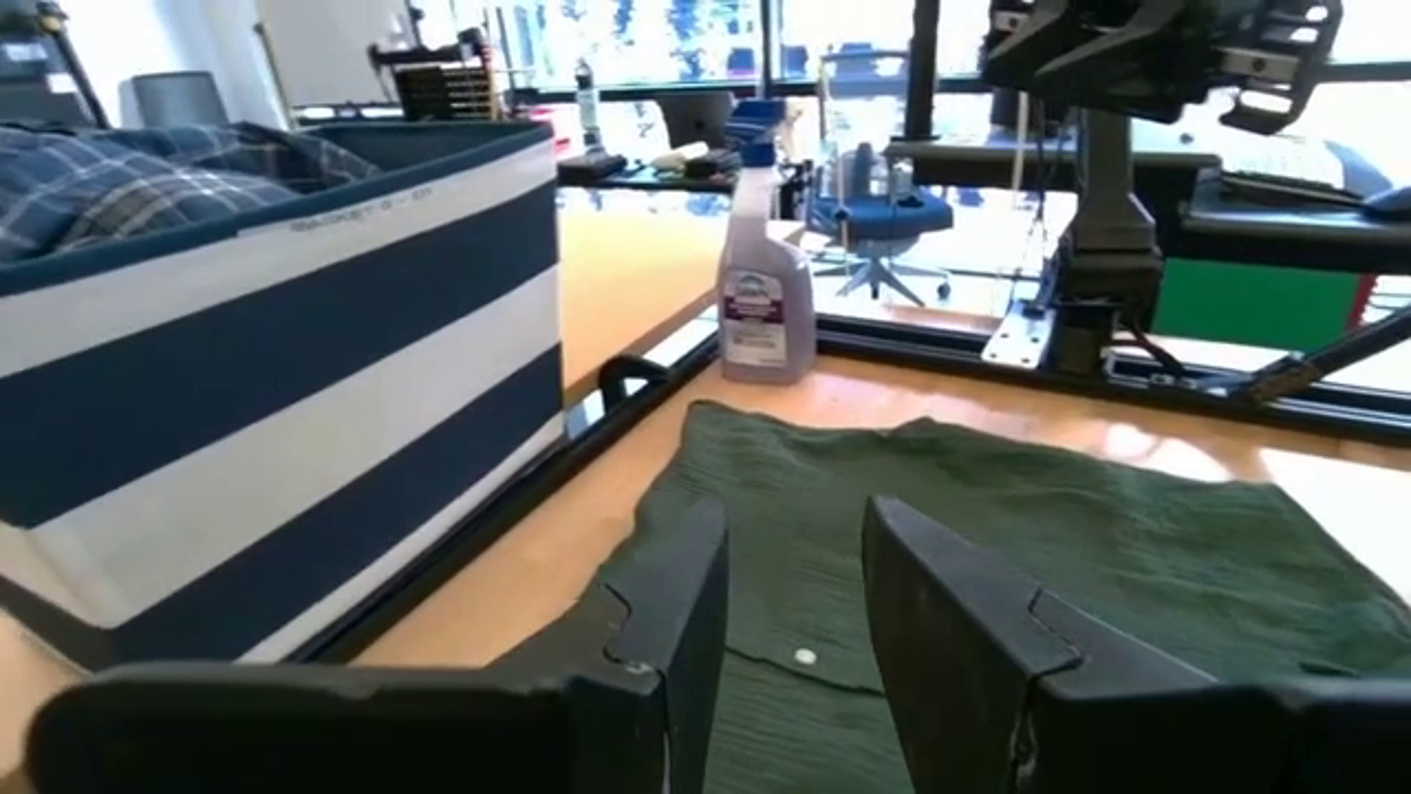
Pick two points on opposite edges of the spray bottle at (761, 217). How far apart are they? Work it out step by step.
Actual size ≈ 27.5 cm
Edge pixels: (755, 100), (770, 382)
Apparent size = √((770 - 755)² + (382 - 100)²) = 282 px
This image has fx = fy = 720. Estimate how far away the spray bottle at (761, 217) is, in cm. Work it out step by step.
Depth = focal length · actual size / apparent size = 720 · 27.5 / 282 = 70.2 cm
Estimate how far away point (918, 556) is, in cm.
8.1
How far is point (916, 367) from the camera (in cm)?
76.4
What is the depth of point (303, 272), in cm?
35.1
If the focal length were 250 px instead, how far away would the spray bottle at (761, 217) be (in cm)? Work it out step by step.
Depth = focal length · actual size / apparent size = 250 · 27.5 / 282 = 24.4 cm
